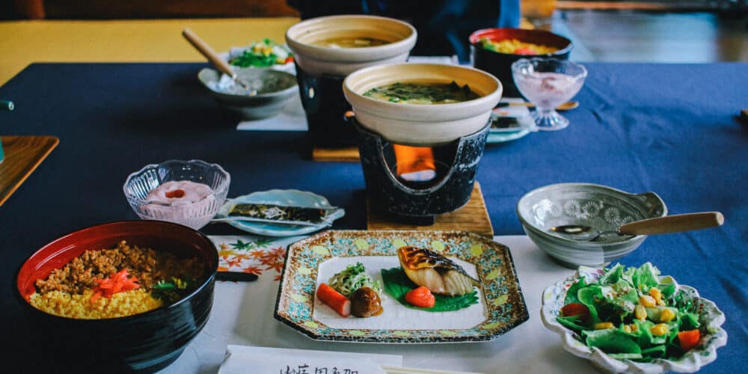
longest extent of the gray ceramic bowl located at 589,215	0.160 meters
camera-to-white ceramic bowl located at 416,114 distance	0.898 meters
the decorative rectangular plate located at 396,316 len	0.235 meters
